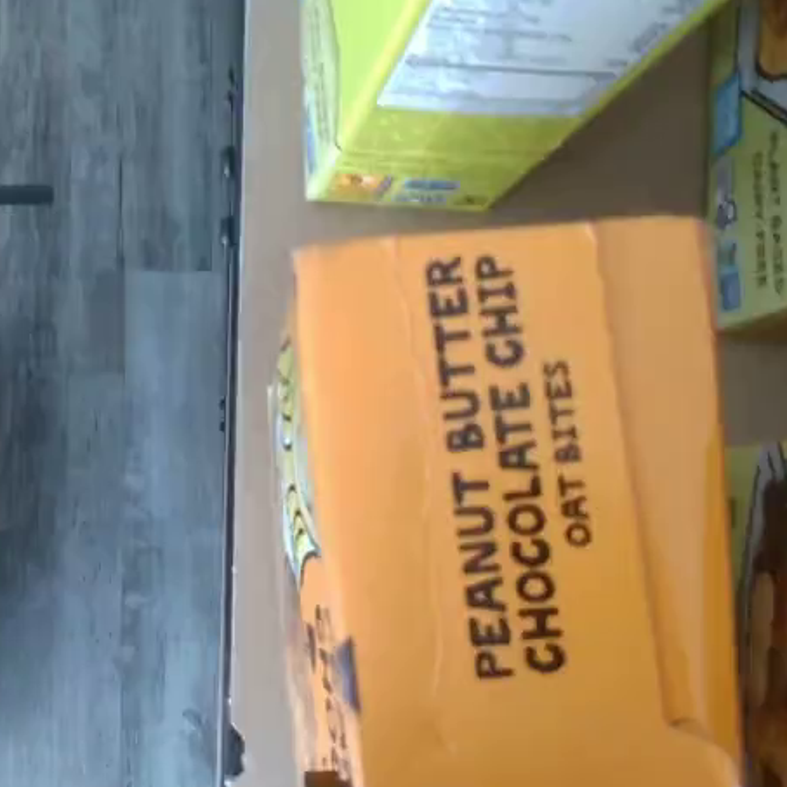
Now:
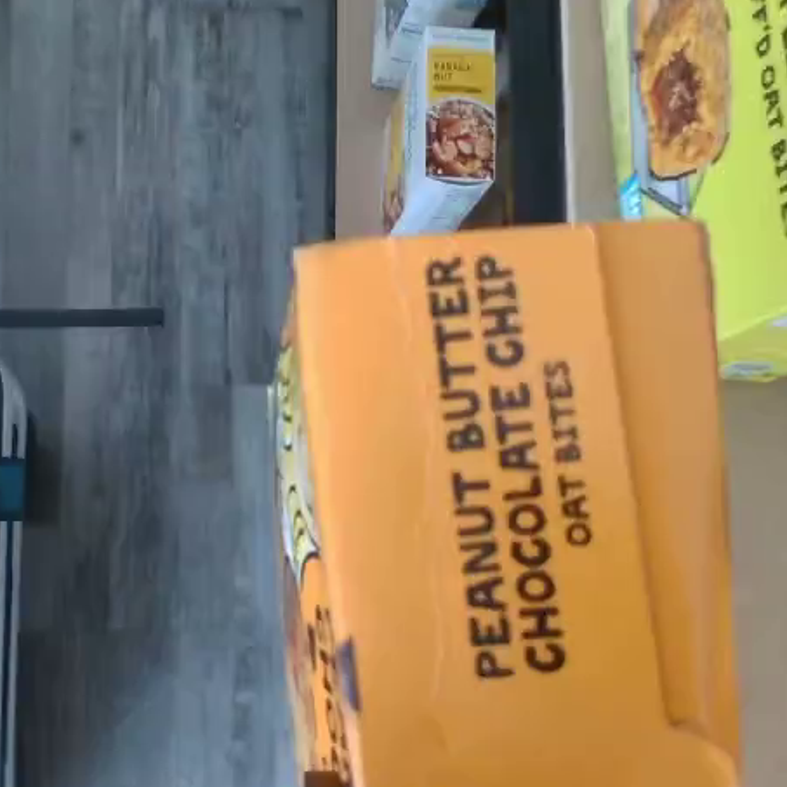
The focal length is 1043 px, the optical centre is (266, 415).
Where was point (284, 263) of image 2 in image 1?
[184, 136]
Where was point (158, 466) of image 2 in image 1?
[45, 357]
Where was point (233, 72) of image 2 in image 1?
out of view
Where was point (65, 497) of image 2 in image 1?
out of view
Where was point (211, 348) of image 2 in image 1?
[103, 229]
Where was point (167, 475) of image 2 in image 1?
[54, 366]
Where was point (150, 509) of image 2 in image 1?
[35, 403]
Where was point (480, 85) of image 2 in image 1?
out of view
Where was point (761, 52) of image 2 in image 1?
out of view
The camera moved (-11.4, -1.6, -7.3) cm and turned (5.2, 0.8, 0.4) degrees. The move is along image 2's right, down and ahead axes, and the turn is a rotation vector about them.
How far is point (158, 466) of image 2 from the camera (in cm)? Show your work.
In image 1: (45, 357)
Lens distortion: small
Without the rotation = (45, 357) rotated by (-5.2, -0.8, -0.4) degrees = (30, 453)
Parallax in x = 30 − 158 = -128 px
Pixels from centre = 30 − 266 = -236 px
Depth = (focal length × move right − pixels from centre × move ahead) ÷ parallax = (1043 × (-11.4) − (-236) × (-7.3)) ÷ (-128) = (-11890.2 − 1722.8) ÷ (-128) = -13613 ÷ (-128) = 106.4 cm
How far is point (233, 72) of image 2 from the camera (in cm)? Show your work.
In image 1: out of view, so can't triangulate
Estimated depth ≈ 115.4 cm
